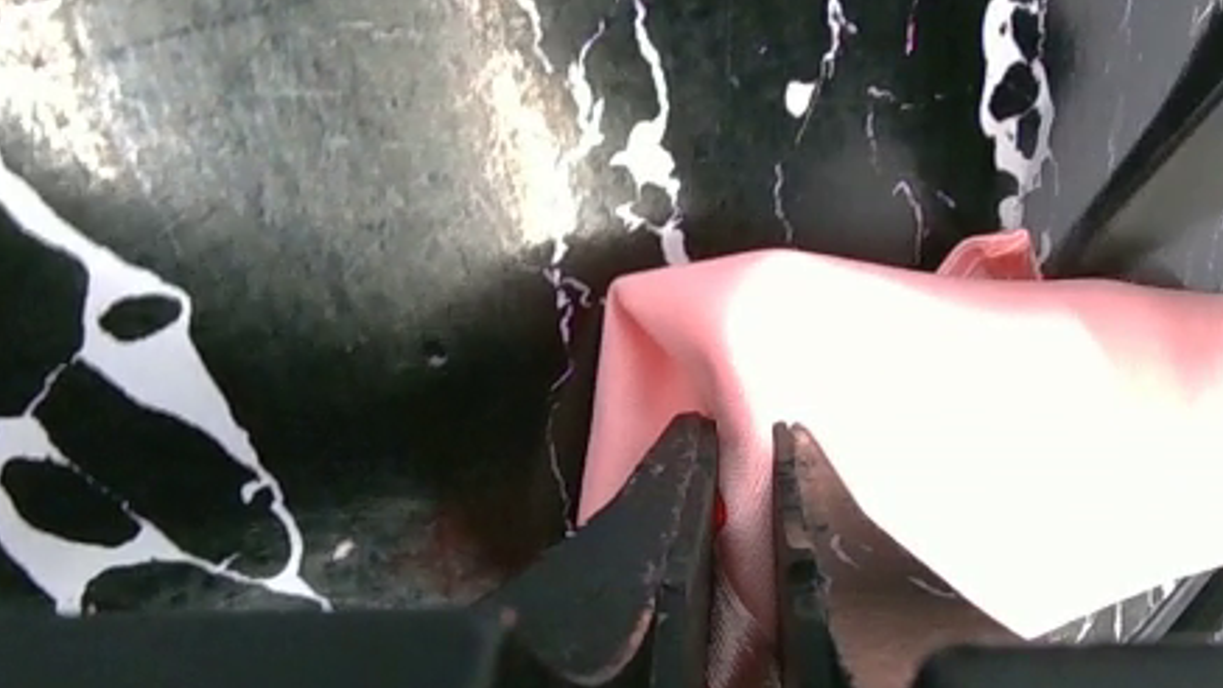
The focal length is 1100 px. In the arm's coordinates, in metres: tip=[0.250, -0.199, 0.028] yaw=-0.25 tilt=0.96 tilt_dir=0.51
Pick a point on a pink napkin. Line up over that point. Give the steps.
Pink napkin: pixel (1076, 448)
Going straight down, the gripper lands at: (655, 411)
Offset right in the picture ≈ 0.059 m
Offset up in the picture ≈ -0.012 m
Picture right, in the arm's axes = (cos(yaw), sin(yaw)) = (cos(-0.25), sin(-0.25)) = (0.969, -0.247)
Picture up, in the arm's axes = (-sin(yaw), cos(yaw)) = (0.247, 0.969)
Move = offset right × picture right + offset up × picture up = 0.059 × (0.969, -0.247) + (-0.012) × (0.247, 0.969) = (0.054, -0.026) m
New position = tip + move = (0.250, -0.199) + (0.054, -0.026) = (0.304, -0.225) m
Length of the move = √(0.054² + (-0.026)²) = 0.060 m
Lined up before the move (within 0.02 m)? 0.060 ≥ 0.02, so no
